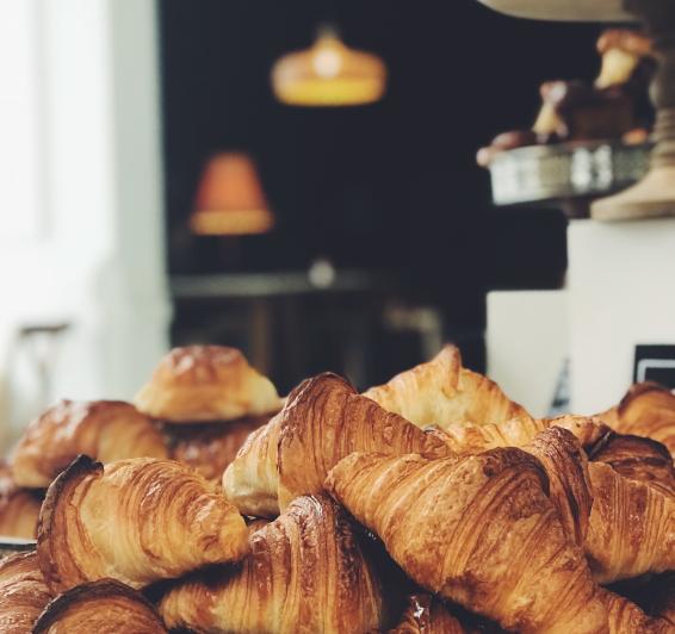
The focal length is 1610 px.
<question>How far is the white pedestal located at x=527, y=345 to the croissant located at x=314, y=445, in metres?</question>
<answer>0.579 metres.</answer>
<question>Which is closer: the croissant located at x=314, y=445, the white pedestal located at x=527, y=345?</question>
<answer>The croissant.</answer>
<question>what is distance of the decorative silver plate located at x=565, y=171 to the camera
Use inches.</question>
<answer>62.9 inches.</answer>
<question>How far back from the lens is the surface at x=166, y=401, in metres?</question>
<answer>1.608 metres.</answer>
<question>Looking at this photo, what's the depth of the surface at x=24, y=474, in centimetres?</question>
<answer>149.1 centimetres.</answer>
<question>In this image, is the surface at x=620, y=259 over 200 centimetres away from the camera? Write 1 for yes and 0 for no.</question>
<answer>0</answer>
